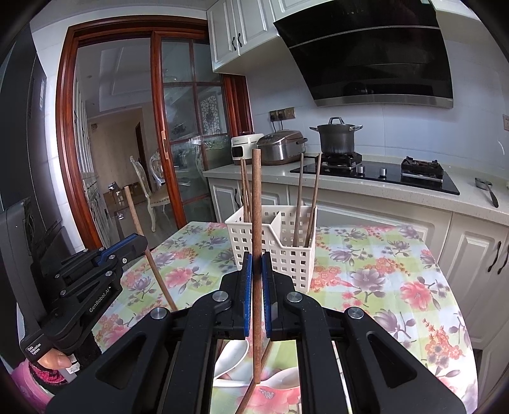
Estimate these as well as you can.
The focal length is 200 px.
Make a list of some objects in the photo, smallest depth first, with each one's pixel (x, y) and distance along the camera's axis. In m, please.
- white spoon: [234, 352], 0.232 m
- white plastic utensil basket: [278, 224], 0.365 m
- black gas stove: [366, 166], 0.876 m
- black cooking pot: [335, 139], 0.876 m
- silver rice cooker: [283, 146], 1.172 m
- white kitchen appliance: [242, 146], 1.379 m
- white dining chair: [160, 197], 2.547 m
- white dining chair: [155, 163], 3.144 m
- cardboard box: [115, 201], 4.461 m

